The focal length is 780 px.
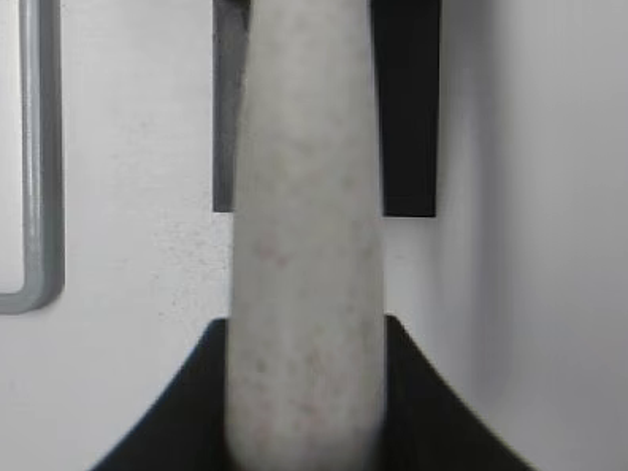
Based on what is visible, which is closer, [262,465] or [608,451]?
[262,465]

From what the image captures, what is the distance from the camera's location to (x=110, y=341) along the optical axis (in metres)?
0.285

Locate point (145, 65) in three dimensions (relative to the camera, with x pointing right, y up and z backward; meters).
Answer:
(-0.059, 0.059, -0.271)

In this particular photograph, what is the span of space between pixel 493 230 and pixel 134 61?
13.9 centimetres

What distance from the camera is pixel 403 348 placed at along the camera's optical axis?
106 millimetres

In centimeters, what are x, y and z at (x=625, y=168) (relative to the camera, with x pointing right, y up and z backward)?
(10.6, 2.3, -26.7)

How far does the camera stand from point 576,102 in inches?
10.43

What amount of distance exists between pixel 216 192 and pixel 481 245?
0.095m

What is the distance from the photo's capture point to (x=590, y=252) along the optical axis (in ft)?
0.889

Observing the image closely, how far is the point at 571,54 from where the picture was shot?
10.36 inches

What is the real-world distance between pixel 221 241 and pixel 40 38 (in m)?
0.094

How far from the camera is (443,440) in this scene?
0.276 feet

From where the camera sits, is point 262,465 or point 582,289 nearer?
point 262,465

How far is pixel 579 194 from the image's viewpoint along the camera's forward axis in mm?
269

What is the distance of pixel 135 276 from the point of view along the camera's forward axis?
28.1cm

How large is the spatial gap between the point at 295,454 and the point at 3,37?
23.5 cm

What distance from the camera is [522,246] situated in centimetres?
27.2

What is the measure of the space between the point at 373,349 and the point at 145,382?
0.220 meters

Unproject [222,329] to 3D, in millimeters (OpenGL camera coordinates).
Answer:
(-13, -14, -113)

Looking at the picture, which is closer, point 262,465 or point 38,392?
point 262,465

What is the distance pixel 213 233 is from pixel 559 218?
0.121m
